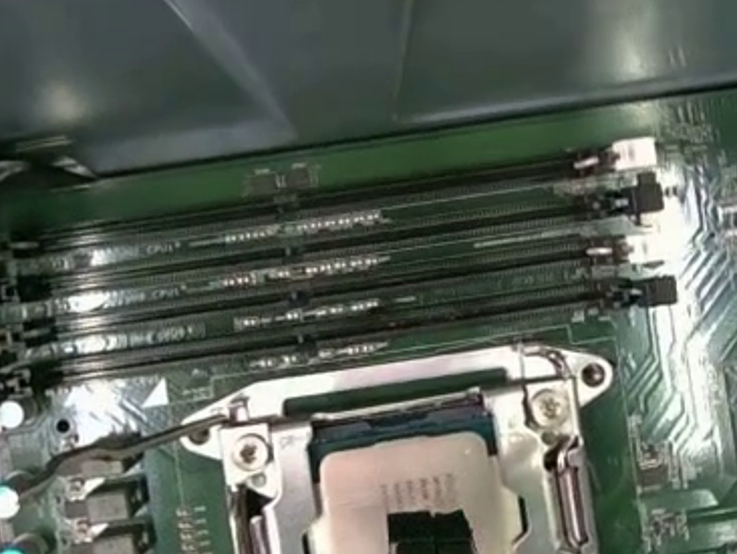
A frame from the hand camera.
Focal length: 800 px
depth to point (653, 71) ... 16 cm
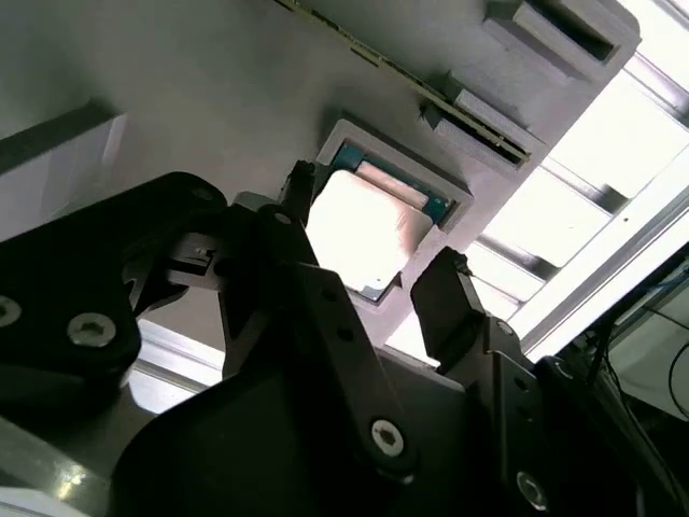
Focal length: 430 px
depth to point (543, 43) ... 12 cm
